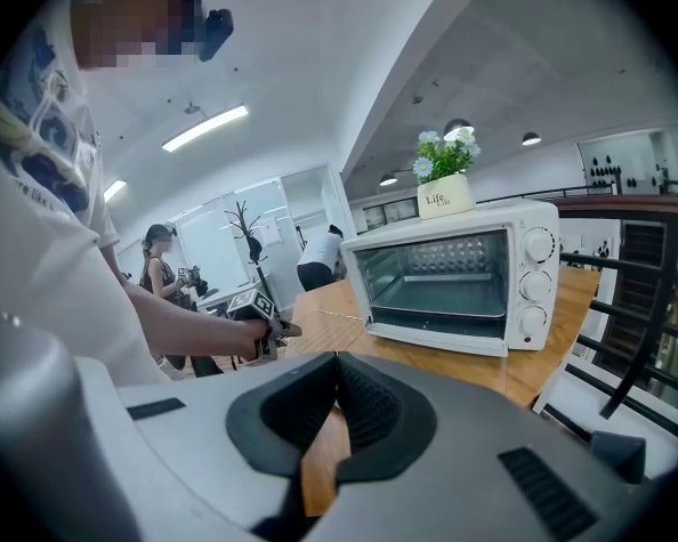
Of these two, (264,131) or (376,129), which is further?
(264,131)

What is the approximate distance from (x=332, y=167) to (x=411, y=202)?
10.538ft

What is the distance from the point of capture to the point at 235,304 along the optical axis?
1.165 ft

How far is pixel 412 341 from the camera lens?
36.0 centimetres

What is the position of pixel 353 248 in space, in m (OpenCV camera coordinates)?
(0.035, -0.056, 0.414)

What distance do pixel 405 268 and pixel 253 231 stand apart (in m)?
2.989

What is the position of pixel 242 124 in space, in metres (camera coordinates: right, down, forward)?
(-1.651, -2.490, 2.167)

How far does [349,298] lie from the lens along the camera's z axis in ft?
2.567

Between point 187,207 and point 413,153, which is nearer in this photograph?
point 187,207

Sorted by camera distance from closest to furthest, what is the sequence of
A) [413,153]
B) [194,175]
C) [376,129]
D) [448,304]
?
[448,304]
[376,129]
[194,175]
[413,153]

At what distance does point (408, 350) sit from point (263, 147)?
3584mm

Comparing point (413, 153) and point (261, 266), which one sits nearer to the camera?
point (261, 266)

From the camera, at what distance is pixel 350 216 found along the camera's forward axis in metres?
3.161

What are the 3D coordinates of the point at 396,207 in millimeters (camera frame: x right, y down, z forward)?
(1760, -1949, 4920)

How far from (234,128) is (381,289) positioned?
3.593 meters

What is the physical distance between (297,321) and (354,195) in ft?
14.838

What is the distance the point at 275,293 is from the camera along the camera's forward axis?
10.325 ft

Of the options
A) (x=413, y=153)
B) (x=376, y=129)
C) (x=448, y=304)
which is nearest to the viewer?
(x=448, y=304)

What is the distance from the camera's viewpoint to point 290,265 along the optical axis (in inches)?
123.10

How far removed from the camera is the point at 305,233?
3.382 metres

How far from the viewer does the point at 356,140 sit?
1918mm

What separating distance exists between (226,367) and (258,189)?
2.878 meters

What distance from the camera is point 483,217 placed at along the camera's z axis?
211 millimetres
